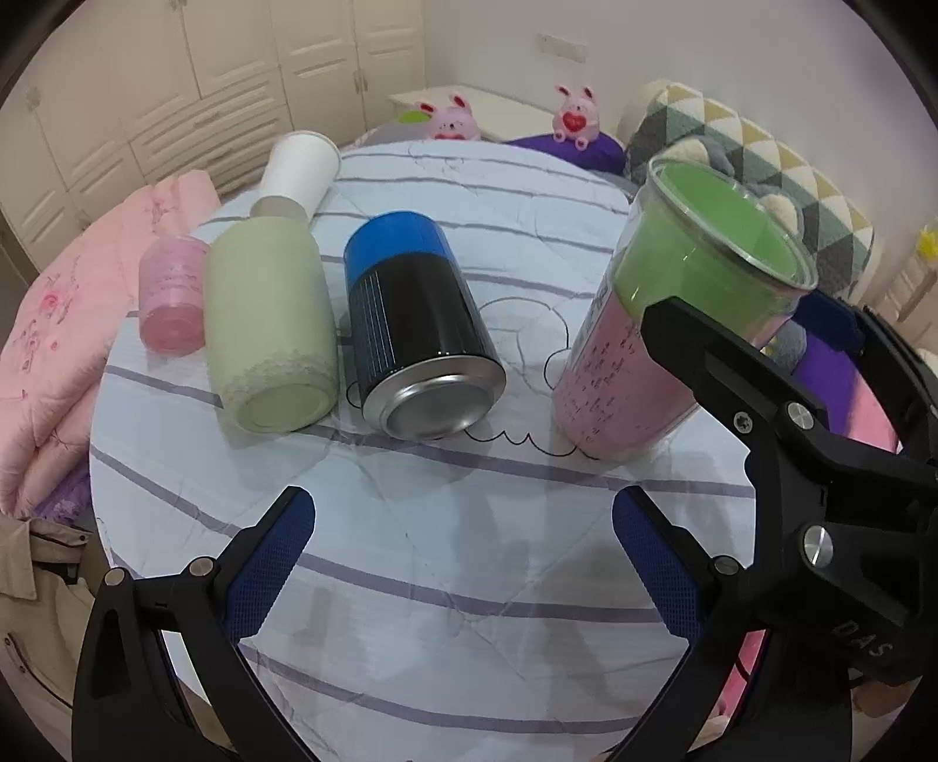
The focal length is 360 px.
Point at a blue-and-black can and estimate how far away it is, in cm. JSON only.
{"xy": [431, 374], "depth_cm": 13.6}
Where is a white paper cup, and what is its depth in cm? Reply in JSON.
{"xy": [301, 170], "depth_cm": 23.8}
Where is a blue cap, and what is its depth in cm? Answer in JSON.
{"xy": [392, 234], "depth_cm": 17.3}
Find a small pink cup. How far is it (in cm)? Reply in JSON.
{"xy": [170, 265], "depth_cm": 18.0}
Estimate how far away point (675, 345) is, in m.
0.078
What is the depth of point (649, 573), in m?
0.080
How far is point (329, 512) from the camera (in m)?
0.158
